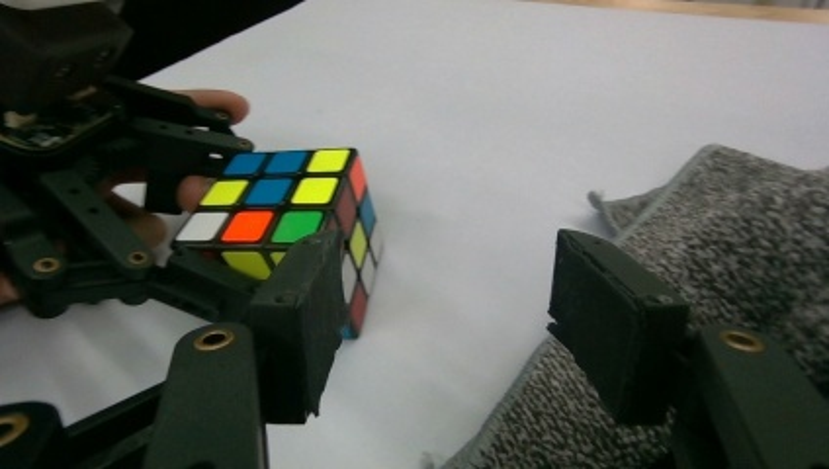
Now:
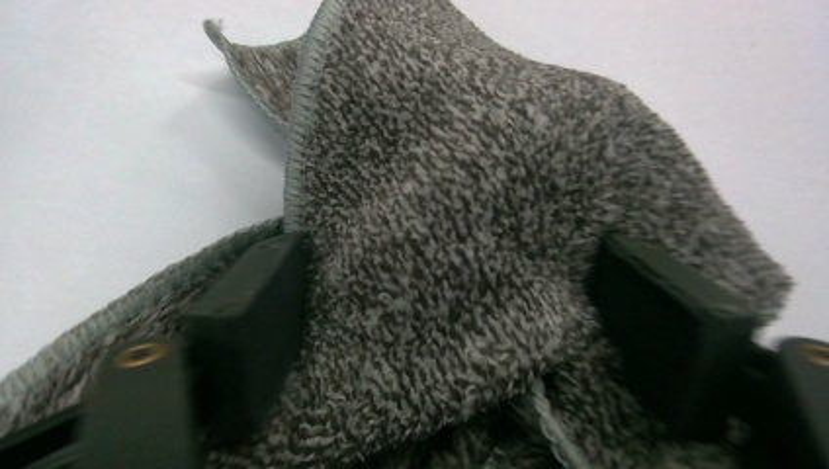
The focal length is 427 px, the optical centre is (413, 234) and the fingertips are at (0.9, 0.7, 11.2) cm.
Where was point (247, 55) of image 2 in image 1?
[616, 206]
